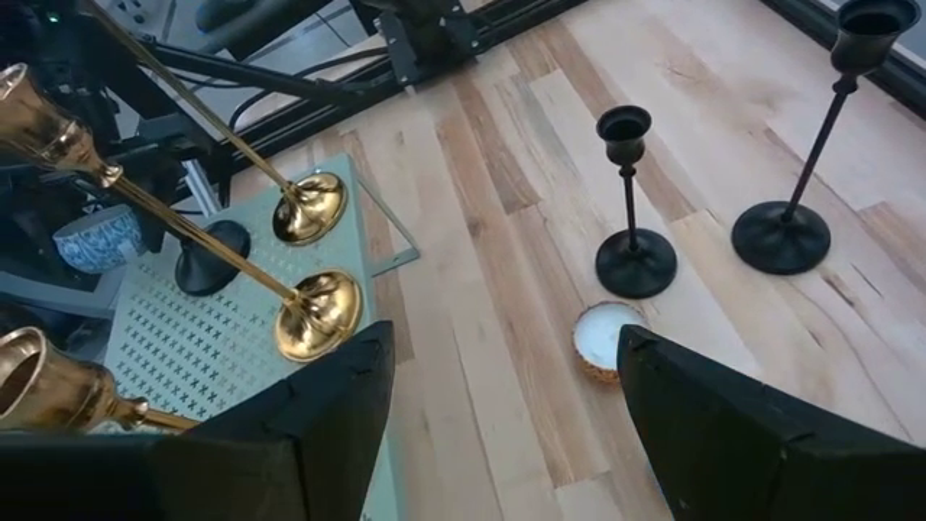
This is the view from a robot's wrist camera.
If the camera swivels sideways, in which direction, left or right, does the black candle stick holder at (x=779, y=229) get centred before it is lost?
right
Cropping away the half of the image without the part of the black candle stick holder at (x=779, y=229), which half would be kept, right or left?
right
